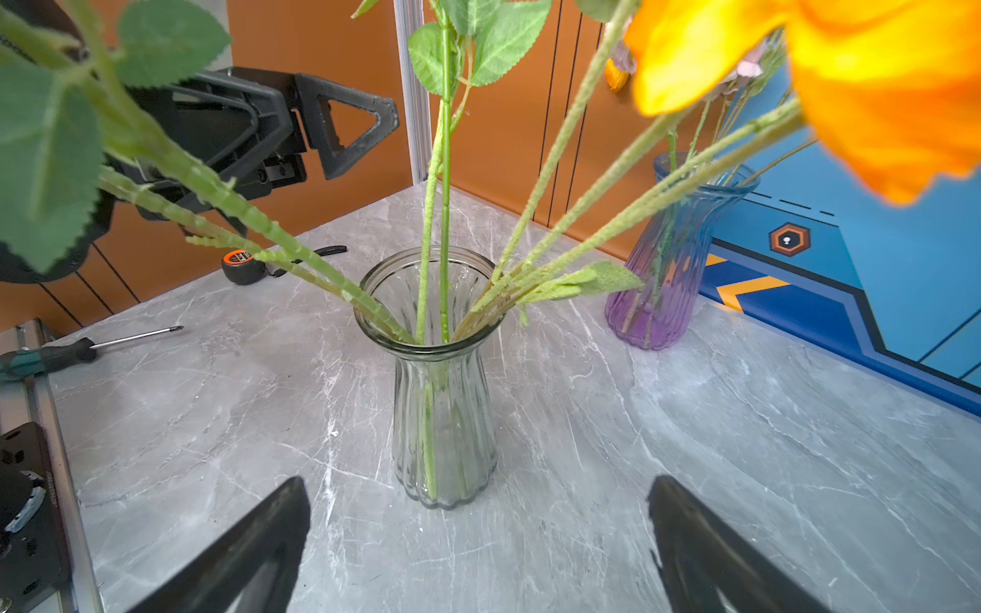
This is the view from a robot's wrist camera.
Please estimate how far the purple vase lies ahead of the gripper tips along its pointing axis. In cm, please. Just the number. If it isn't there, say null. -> 31.9
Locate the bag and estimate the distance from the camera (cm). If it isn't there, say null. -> null
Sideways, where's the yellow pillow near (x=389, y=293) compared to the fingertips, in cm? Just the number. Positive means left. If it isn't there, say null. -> null
